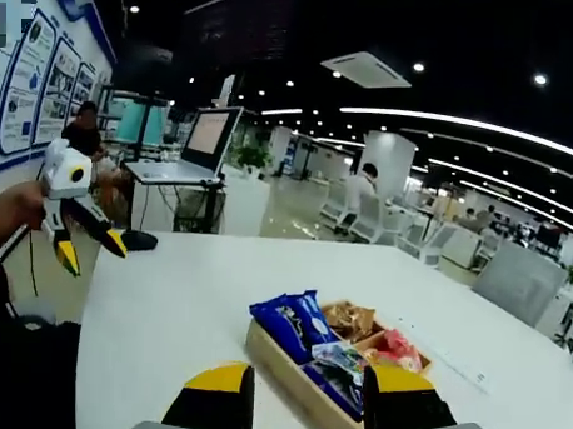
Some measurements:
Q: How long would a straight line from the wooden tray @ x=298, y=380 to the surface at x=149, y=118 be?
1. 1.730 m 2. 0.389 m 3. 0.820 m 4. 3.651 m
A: 1
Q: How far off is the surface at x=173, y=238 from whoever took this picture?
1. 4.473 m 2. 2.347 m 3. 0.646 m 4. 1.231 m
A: 3
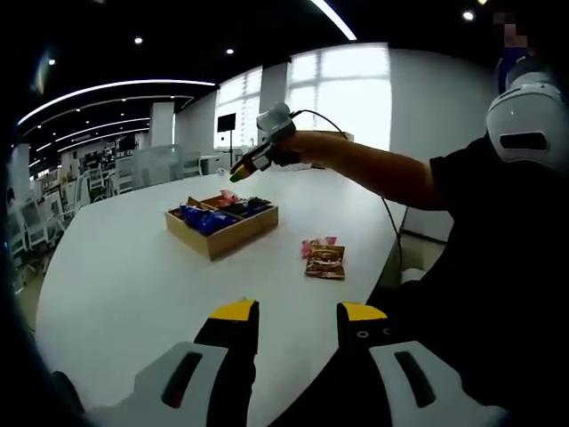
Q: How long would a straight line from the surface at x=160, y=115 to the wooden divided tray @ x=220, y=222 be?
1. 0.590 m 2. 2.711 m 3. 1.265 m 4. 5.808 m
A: 4
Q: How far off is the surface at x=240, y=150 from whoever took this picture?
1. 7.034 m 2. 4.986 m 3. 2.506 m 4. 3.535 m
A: 4
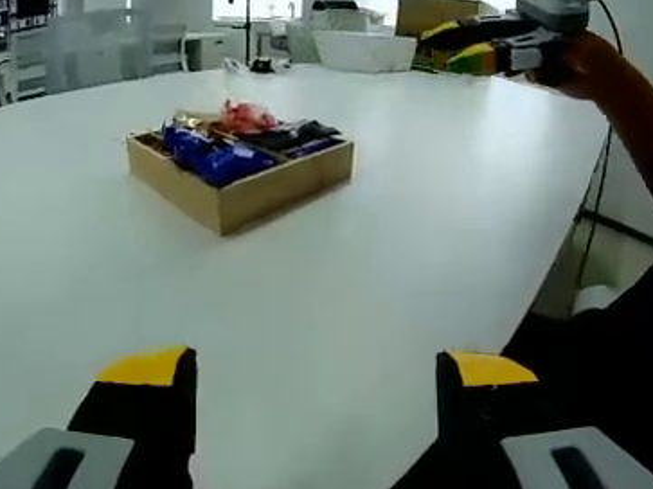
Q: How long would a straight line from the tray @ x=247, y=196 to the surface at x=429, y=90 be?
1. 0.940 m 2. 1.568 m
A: 1
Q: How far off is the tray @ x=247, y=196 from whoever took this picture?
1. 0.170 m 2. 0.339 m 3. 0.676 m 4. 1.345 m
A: 2
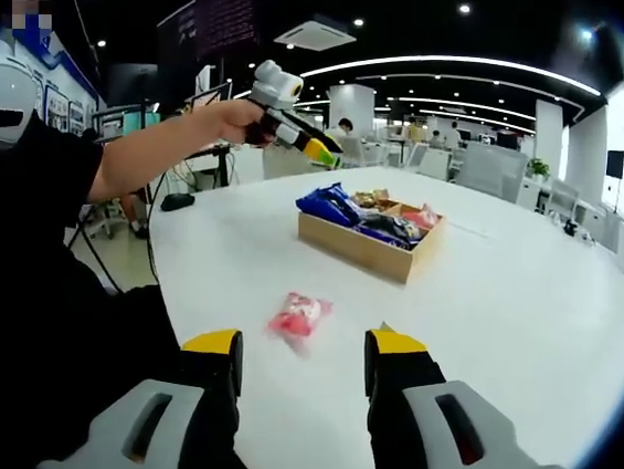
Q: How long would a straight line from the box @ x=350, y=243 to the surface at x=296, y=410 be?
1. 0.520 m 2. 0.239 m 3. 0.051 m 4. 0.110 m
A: 2
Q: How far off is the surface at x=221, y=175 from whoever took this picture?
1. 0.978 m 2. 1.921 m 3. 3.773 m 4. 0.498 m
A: 1
